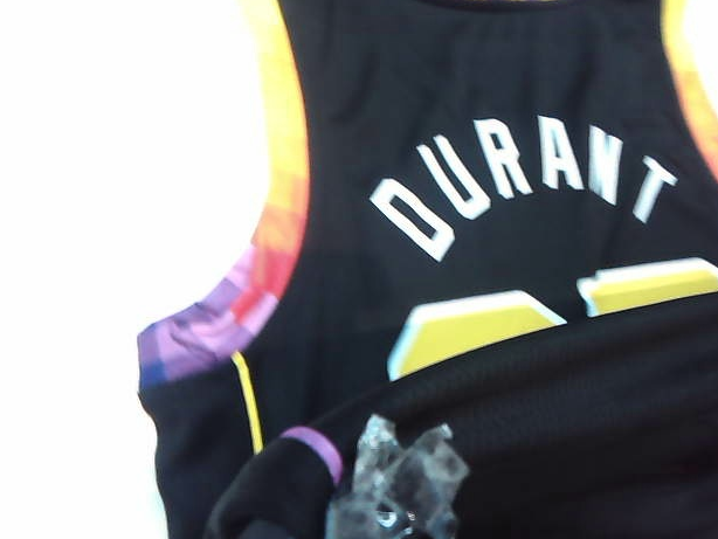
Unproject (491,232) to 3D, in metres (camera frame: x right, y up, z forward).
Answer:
(0.069, 0.020, 0.276)

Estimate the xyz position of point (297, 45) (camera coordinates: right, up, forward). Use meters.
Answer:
(-0.031, 0.115, 0.275)

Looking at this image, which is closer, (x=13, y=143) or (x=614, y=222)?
(x=13, y=143)

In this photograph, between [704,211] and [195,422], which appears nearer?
[195,422]

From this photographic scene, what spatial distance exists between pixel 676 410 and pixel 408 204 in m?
0.149

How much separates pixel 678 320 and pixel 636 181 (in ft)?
0.396

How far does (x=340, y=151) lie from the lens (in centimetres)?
26.4

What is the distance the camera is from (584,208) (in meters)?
0.298

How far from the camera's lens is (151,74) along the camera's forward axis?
24.7 centimetres

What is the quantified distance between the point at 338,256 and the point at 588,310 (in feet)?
0.453

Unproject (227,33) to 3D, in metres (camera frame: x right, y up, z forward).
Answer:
(-0.065, 0.116, 0.264)

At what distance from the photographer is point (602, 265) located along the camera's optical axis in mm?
290

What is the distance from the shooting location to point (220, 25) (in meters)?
0.265

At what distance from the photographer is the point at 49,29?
0.783 feet

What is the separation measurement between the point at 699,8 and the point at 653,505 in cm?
36.0

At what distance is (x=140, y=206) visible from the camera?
229mm

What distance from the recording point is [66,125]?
229 millimetres

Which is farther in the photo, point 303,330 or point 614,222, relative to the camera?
point 614,222

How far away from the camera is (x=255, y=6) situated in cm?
27.4

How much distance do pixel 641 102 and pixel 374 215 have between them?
206 millimetres
